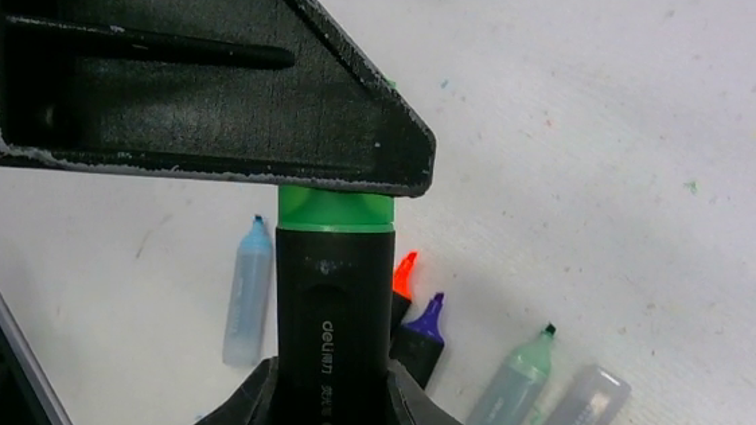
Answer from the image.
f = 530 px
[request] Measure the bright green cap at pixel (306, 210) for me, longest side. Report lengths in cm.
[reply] 2.5 cm
